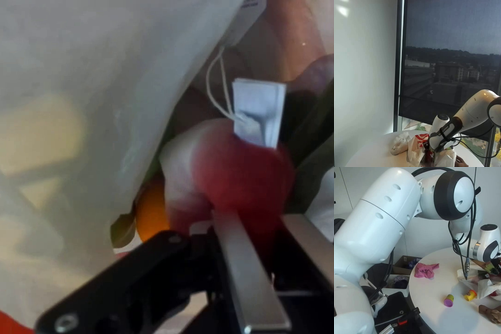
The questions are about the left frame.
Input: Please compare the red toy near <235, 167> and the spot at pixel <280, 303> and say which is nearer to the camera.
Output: the spot at pixel <280, 303>
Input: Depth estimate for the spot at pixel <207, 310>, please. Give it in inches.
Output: 3.5 inches
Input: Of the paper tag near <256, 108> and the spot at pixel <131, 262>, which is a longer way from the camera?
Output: the paper tag near <256, 108>
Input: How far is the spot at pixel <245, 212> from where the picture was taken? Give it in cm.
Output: 12.8 centimetres
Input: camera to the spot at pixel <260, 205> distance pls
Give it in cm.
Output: 12.7 centimetres
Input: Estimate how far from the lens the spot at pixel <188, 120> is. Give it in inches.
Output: 7.3 inches
